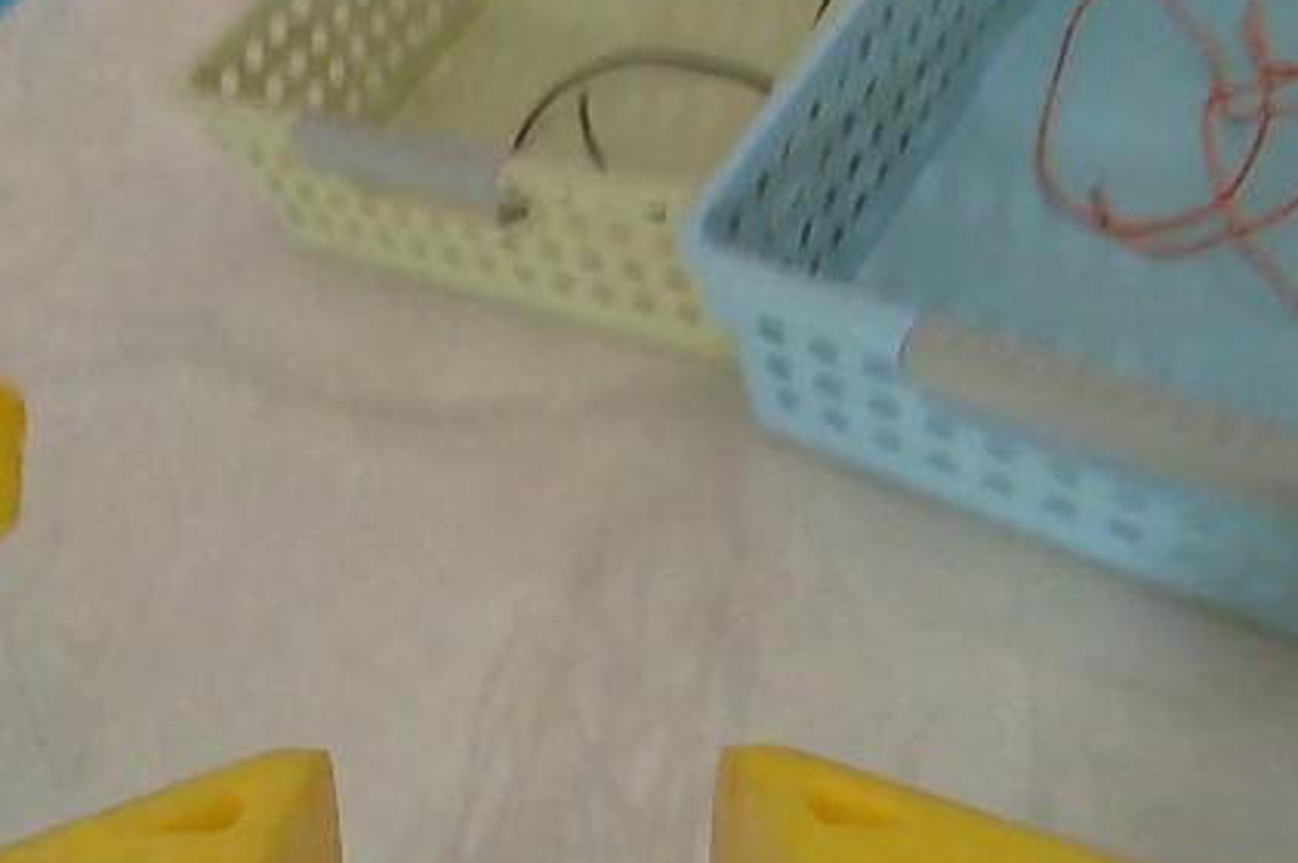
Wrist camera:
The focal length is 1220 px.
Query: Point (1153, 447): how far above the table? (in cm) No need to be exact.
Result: Its height is 8 centimeters.
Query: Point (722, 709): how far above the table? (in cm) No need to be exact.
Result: Its height is 0 centimeters.
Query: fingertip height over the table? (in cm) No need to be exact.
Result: The drop is 20 centimeters.
